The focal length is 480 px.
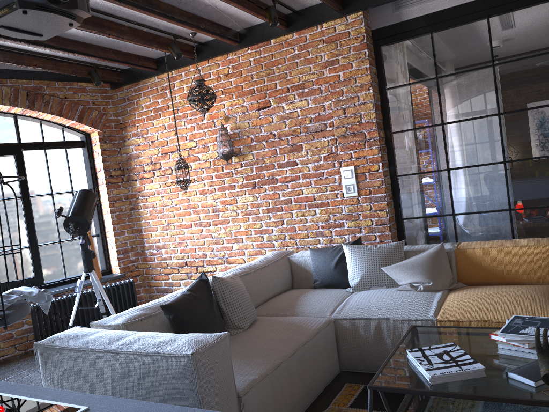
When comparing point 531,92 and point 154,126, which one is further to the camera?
point 154,126

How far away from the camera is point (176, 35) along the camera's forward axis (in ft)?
14.1

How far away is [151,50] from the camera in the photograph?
4.63 m

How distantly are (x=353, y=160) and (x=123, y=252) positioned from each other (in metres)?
2.83

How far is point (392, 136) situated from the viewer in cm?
409

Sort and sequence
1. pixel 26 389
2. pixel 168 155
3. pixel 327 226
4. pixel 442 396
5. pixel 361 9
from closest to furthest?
pixel 26 389 < pixel 442 396 < pixel 361 9 < pixel 327 226 < pixel 168 155

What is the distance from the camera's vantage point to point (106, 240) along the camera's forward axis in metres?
5.41

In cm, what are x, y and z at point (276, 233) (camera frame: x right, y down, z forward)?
(2, 23, 452)

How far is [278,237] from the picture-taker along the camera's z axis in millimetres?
4515

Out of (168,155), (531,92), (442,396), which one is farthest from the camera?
(168,155)

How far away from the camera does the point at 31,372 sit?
13.0ft

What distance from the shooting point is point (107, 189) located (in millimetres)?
5248

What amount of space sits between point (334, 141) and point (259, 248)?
1284 millimetres

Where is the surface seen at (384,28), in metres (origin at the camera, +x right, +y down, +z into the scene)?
(0.92, -1.52, 4.01)

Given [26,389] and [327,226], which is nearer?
[26,389]

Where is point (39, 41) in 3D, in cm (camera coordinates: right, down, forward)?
(-187, -133, 378)

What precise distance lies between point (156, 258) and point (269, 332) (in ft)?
9.16

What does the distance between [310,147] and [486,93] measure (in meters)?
1.48

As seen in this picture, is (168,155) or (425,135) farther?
(168,155)

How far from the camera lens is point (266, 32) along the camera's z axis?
4.28 m

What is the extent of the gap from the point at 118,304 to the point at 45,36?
3.22 metres

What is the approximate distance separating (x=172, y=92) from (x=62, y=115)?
1165mm

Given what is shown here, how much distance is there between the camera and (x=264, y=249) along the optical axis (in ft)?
15.1
